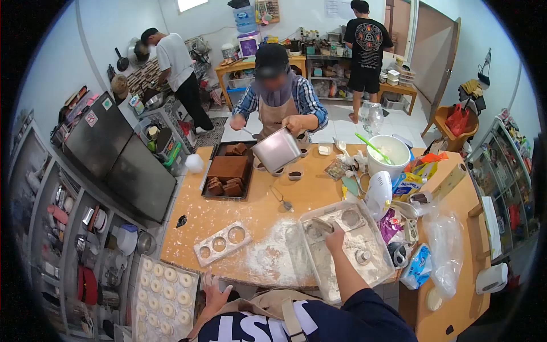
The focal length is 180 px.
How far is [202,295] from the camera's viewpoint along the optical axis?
0.543 meters

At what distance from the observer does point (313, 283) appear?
1.838 ft

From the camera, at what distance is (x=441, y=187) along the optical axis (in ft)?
1.732

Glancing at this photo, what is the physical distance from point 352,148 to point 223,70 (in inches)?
74.64

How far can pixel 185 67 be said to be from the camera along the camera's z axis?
139.5cm

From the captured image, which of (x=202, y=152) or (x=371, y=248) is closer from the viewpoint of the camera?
(x=371, y=248)

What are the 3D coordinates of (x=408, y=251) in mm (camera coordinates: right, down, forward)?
(550, 310, 535)

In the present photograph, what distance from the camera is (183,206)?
806mm

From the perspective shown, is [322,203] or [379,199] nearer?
[379,199]

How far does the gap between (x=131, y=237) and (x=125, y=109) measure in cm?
137.4

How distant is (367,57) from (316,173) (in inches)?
56.98

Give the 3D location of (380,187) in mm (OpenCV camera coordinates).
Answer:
(372, 36, 558)

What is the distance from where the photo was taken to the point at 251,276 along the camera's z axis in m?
0.594

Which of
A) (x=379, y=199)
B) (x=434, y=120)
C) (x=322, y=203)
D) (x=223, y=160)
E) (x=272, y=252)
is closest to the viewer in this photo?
(x=379, y=199)

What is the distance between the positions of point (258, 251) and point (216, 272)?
0.663 ft

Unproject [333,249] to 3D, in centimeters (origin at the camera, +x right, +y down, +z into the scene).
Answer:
(19.0, 24.3, 53.8)

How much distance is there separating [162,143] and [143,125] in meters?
0.329

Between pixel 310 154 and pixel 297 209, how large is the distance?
309mm

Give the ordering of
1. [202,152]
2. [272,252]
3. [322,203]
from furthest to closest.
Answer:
[202,152], [322,203], [272,252]

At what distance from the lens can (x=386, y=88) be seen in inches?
72.40

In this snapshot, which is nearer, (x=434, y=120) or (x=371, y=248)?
(x=371, y=248)

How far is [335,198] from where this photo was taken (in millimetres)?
749

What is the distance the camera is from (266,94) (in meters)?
0.871
